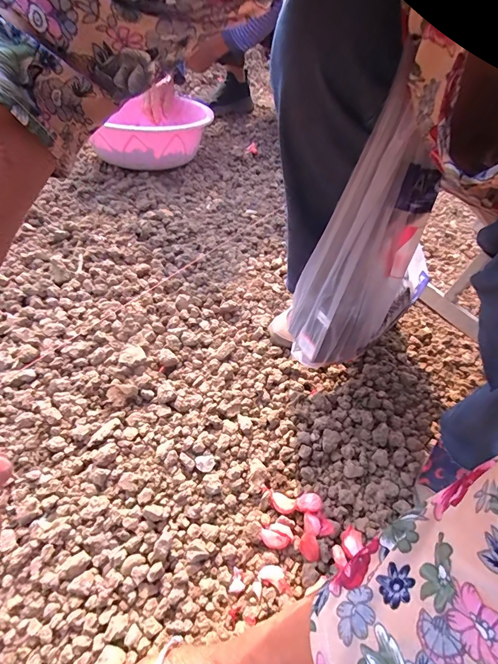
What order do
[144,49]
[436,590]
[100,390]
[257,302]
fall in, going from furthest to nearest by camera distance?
[257,302] > [100,390] > [144,49] > [436,590]

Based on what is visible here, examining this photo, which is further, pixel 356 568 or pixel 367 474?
pixel 367 474

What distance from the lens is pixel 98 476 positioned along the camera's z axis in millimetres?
398

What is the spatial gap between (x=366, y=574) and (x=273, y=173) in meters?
0.994

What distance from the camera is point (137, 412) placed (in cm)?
47.4

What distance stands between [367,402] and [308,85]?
39.6 centimetres

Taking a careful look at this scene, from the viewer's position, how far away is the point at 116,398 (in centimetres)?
47.0

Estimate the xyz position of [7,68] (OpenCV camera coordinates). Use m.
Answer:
(-0.116, -0.126, 0.167)

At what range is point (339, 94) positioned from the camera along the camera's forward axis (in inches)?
10.15

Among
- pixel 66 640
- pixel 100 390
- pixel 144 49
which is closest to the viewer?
pixel 144 49

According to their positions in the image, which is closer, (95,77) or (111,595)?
(95,77)

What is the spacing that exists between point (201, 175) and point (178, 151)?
83 mm

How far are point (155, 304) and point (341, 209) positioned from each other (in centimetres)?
37.6

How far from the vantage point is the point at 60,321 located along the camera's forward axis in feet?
1.849

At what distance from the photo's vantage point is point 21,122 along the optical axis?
18.0 centimetres

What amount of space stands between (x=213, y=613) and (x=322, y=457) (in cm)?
20.5

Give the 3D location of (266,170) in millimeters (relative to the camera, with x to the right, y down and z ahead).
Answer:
(51, -470, 1011)

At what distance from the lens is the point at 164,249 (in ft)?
2.384

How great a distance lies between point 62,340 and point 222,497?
342 mm

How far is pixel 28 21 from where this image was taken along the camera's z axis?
0.173 metres

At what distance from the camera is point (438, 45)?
195 millimetres

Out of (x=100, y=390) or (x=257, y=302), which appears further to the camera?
(x=257, y=302)

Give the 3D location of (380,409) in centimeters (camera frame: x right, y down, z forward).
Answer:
(18.8, 11.0, 49.6)
